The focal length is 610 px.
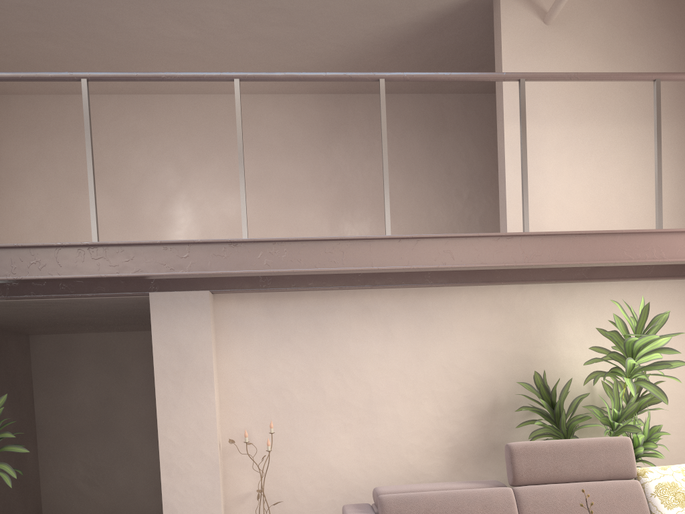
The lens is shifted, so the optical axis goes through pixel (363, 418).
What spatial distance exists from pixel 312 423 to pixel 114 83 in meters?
3.94

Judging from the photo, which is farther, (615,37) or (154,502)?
(154,502)

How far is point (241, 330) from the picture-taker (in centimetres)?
435

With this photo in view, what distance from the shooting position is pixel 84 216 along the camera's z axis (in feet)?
19.5

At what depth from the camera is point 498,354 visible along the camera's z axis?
4.53 m

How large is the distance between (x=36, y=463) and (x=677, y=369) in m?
6.28

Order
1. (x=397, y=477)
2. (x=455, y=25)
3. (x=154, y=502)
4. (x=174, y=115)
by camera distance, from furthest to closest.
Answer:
(x=154, y=502) → (x=174, y=115) → (x=455, y=25) → (x=397, y=477)

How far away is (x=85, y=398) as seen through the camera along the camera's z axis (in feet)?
21.6

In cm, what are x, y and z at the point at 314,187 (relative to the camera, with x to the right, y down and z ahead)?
(-49, -234, 612)

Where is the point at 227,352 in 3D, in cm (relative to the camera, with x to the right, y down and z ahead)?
(-97, -48, 435)

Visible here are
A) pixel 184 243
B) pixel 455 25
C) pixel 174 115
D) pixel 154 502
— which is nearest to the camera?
pixel 184 243

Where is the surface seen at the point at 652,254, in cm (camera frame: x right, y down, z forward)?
(184, -105, 386)

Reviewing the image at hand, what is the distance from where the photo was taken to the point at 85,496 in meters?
6.65

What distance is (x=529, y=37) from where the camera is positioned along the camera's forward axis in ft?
14.8

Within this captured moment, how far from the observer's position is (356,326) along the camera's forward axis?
4.42m

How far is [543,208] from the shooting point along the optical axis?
15.1ft

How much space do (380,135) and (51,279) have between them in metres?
3.89

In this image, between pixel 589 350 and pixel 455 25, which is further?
pixel 455 25

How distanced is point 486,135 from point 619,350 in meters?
3.22

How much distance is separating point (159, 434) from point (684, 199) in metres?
4.31

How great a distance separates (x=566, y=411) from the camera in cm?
460

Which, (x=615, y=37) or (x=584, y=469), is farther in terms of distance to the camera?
(x=615, y=37)

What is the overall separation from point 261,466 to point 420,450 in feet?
3.86
